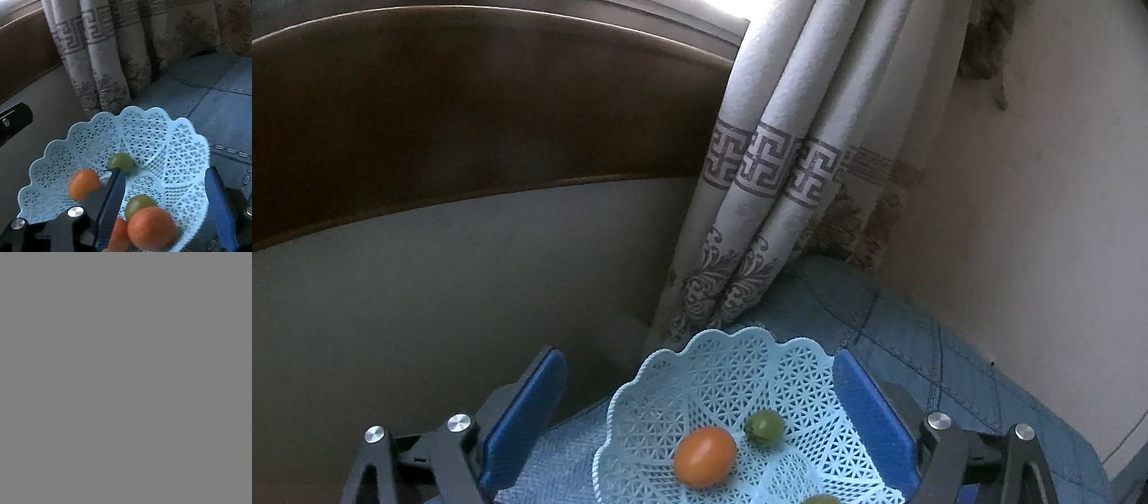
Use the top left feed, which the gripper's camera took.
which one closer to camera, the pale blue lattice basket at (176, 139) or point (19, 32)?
The pale blue lattice basket at (176, 139).
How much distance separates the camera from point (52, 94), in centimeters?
Roughly 36.2 cm.
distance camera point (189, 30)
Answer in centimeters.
Roughly 48.6 cm.
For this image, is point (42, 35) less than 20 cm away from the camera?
Nope.
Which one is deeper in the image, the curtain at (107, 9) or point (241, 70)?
Point (241, 70).
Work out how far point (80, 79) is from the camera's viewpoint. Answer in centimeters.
Roughly 30.3 cm.
